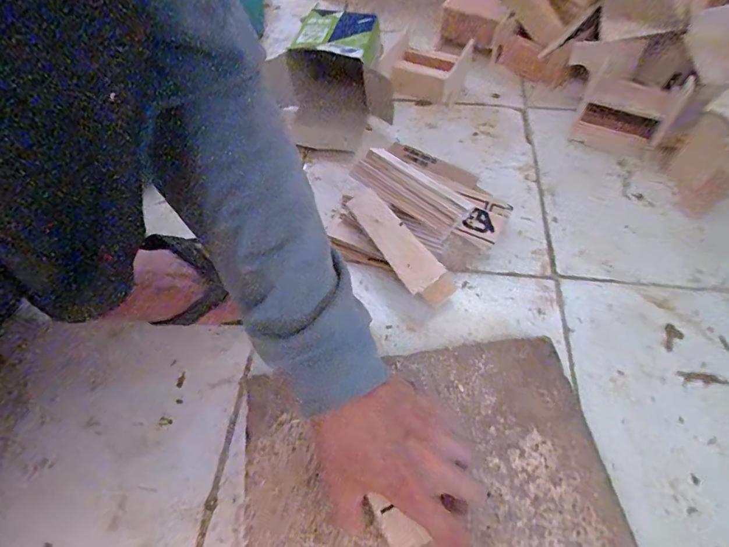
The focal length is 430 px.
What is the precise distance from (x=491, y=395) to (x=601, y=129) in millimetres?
417

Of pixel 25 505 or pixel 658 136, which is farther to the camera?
pixel 658 136

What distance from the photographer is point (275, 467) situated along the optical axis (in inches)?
13.57

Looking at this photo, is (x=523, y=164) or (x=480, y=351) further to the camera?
(x=523, y=164)

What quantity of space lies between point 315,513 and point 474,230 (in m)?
0.301

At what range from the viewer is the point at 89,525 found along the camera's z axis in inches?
13.35

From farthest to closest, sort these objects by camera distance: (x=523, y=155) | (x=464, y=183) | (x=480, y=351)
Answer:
(x=523, y=155) → (x=464, y=183) → (x=480, y=351)

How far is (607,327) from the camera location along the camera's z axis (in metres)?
0.431

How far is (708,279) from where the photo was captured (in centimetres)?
46.9

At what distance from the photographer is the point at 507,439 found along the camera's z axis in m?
0.351

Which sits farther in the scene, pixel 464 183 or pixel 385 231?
pixel 464 183

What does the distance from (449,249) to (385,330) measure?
0.115 metres

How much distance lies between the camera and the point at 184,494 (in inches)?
13.93

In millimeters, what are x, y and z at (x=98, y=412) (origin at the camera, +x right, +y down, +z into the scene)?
(-232, 121, 378)

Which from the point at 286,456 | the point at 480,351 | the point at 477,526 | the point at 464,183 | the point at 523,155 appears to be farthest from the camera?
the point at 523,155

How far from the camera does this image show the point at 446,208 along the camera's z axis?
431mm

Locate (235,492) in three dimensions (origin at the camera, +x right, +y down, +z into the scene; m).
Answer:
(-0.105, 0.179, 0.353)

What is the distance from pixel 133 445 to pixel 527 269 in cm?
41.9

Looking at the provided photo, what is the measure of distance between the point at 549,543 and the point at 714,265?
367 millimetres

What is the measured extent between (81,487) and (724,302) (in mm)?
625

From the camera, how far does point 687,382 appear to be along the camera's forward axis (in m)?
0.402

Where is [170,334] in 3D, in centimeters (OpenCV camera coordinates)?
(-18.3, 5.8, 41.0)

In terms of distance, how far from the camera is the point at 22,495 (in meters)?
0.341
